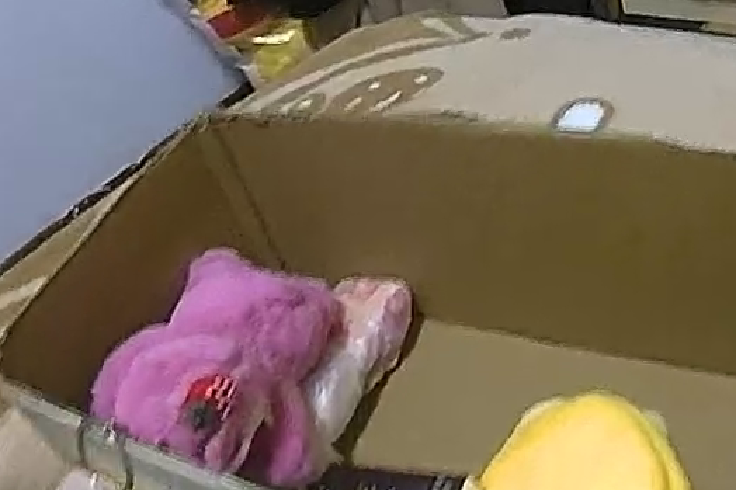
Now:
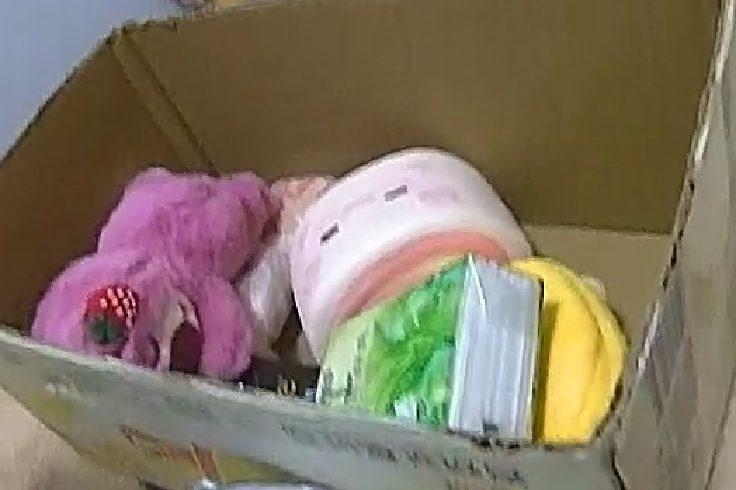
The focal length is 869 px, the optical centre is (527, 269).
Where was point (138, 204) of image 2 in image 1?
[221, 290]
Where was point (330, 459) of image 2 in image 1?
out of view
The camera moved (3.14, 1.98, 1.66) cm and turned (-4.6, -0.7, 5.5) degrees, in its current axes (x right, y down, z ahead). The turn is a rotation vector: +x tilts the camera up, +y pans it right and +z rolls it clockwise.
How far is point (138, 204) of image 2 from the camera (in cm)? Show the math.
Match in image 1: (221, 290)
Lens distortion: too large to triangulate
Estimated depth ≈ 27.9 cm
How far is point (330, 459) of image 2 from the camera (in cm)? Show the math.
Match in image 1: out of view, so can't triangulate
Estimated depth ≈ 18.5 cm
